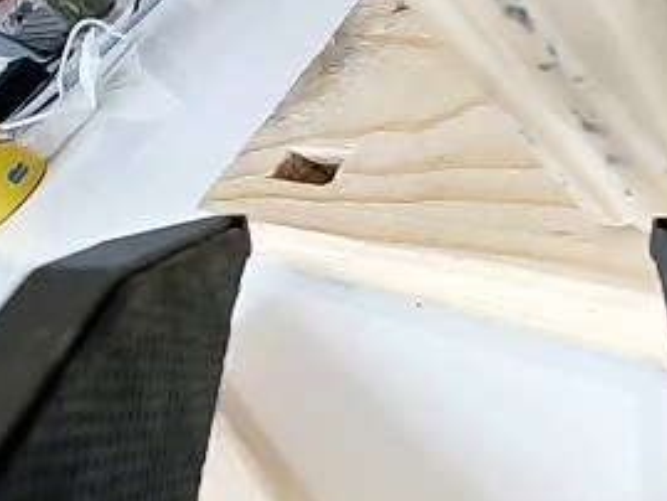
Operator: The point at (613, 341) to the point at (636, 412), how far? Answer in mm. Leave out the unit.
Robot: 14
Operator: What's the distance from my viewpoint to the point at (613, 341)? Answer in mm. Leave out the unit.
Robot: 147
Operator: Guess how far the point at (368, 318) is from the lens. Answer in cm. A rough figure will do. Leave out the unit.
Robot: 22
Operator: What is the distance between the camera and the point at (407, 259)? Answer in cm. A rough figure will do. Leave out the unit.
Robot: 18
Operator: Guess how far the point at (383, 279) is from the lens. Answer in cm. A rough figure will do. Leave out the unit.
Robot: 20
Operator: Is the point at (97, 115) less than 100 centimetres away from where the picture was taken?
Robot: yes
